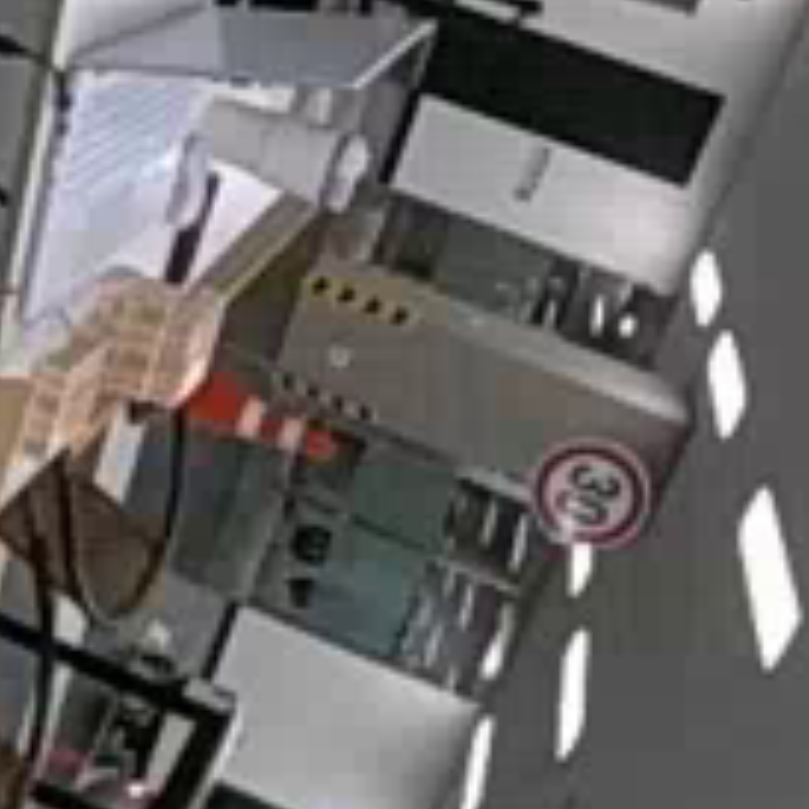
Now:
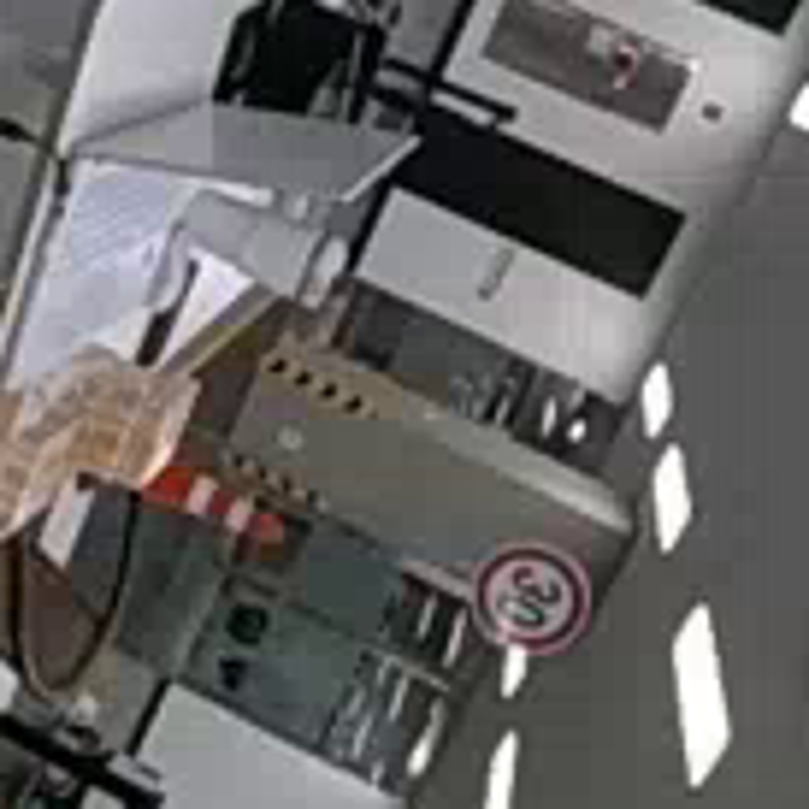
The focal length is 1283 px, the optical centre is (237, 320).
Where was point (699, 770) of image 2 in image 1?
[772, 652]
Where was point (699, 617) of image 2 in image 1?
[763, 500]
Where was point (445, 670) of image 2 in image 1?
[512, 573]
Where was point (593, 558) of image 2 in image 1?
[650, 450]
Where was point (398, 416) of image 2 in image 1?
[445, 324]
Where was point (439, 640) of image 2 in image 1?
[504, 545]
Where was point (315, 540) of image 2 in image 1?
[371, 455]
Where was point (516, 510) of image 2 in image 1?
[569, 409]
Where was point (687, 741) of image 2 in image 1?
[759, 623]
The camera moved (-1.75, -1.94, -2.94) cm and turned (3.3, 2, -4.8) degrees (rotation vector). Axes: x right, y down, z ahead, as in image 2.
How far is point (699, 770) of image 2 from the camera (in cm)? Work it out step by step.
In image 1: (772, 652)
Lens distortion: small
With the camera's turn undone = (772, 652) rotated by (-3.3, -2, 4.8) degrees = (696, 769)
Shift in x = 696 − 699 = -3 px, too small to triangulate
Estimated depth ≈ 511.5 cm
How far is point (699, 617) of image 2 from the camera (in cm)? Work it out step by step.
In image 1: (763, 500)
Lens distortion: small
With the camera's turn undone = (763, 500) rotated by (-3.3, -2, 4.8) degrees = (697, 615)
Shift in x = 697 − 699 = -2 px, too small to triangulate
Estimated depth ≈ 609.6 cm
